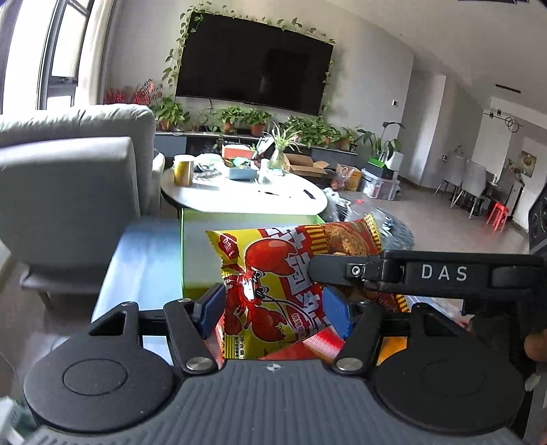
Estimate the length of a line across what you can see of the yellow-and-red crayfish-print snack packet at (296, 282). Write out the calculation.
True span ≈ 7.3 cm
Edges: (292, 226), (301, 340)
Apparent span = √((301 − 292)² + (340 − 226)²) = 114 px
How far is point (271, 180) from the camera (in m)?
1.246
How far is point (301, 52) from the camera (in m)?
2.249
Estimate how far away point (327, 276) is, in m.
0.146
